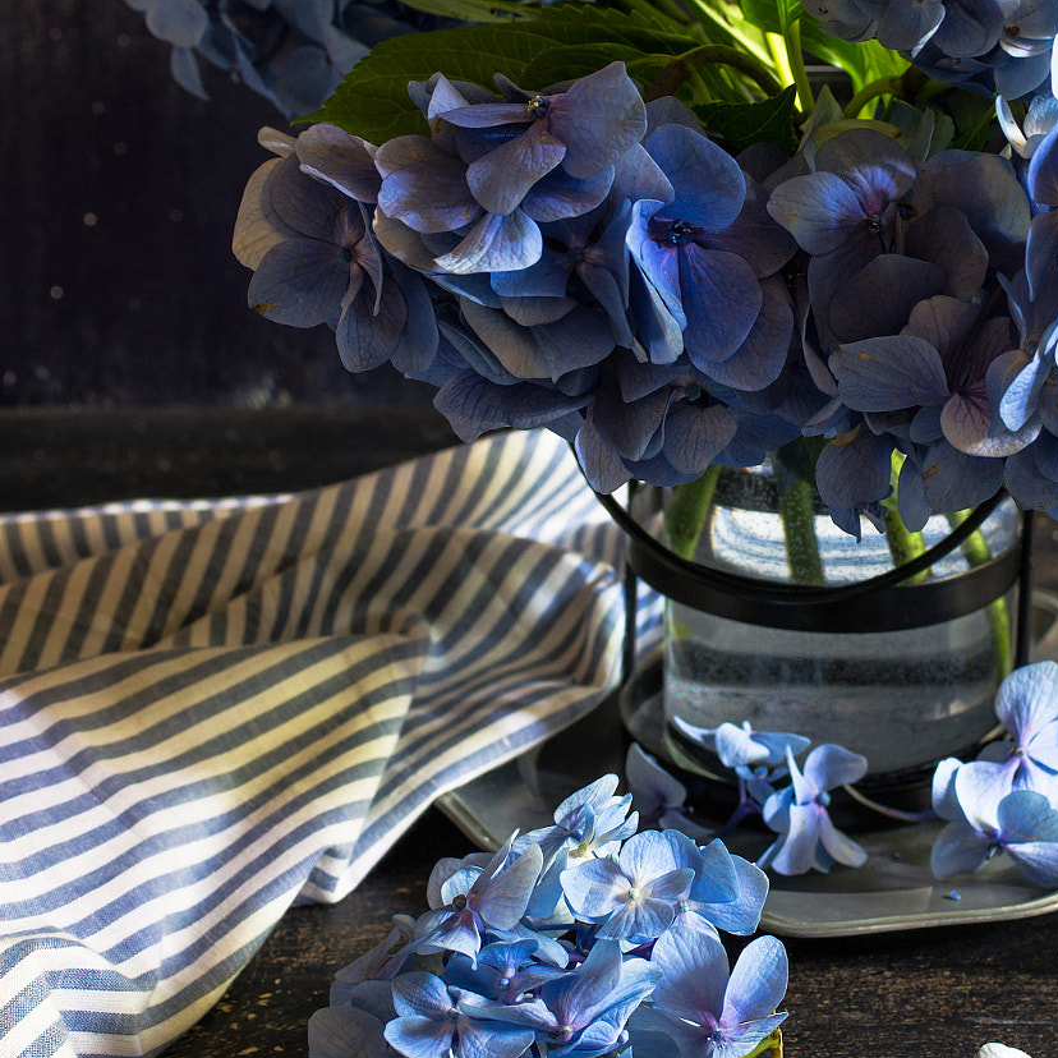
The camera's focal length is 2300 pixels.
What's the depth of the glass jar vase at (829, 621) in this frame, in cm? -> Approximately 67.6 cm.
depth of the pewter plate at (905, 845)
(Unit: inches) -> Approximately 27.5 in.
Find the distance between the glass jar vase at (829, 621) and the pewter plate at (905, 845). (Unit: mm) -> Approximately 78 mm.
